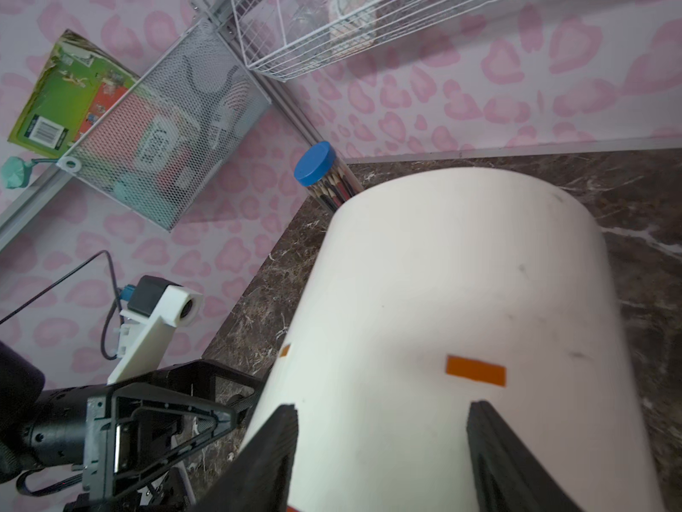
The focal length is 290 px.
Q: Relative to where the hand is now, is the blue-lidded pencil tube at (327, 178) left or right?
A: Left
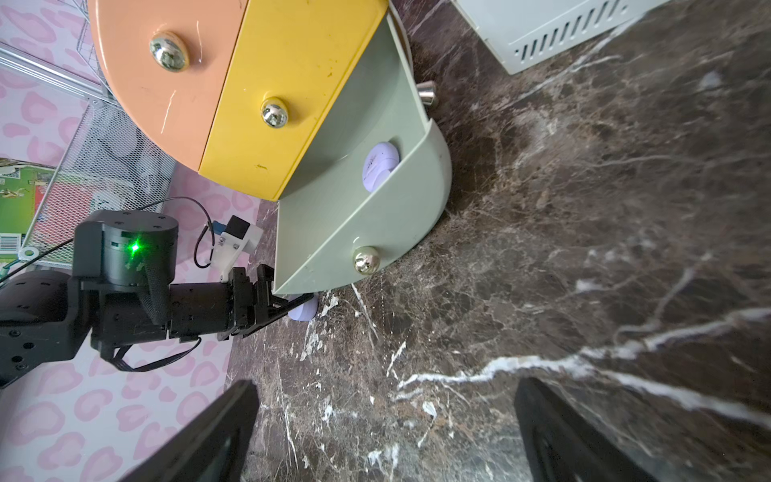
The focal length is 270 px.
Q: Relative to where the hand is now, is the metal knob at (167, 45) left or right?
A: Left
